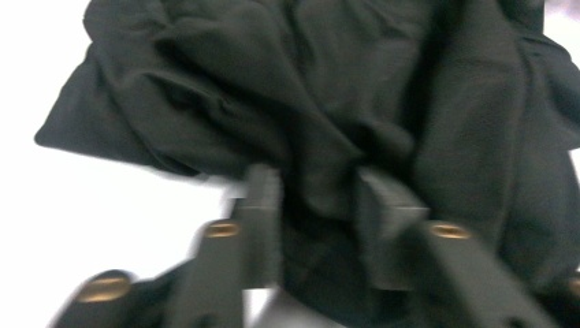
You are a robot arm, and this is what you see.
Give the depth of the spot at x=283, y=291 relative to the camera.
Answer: 9.0 centimeters
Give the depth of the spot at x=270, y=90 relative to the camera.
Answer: 8.6 centimeters
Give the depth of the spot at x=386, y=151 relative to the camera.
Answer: 8.2 centimeters
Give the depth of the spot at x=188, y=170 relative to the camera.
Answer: 11.2 centimeters
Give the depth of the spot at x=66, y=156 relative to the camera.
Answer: 12.1 centimeters
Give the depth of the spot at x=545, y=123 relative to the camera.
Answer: 7.7 centimeters
